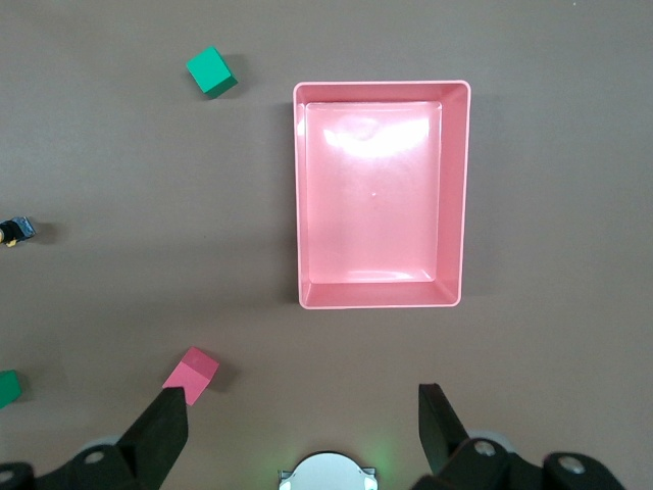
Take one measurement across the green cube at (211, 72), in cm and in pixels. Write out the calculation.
True size ≈ 5.2 cm
Endpoints: (196, 83), (225, 63)
Size in pixels = √((225 − 196)² + (83 − 63)²) = 35 px
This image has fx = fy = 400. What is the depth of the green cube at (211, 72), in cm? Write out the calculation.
Depth = focal length × true size / size in pixels = 400 × 5.2 / 35 = 59.4 cm
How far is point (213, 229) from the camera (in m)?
0.67
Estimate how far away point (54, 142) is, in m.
0.64
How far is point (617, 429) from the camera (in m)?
0.74
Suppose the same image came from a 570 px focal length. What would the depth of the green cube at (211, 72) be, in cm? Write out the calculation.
Depth = focal length × true size / size in pixels = 570 × 5.2 / 35 = 84.7 cm
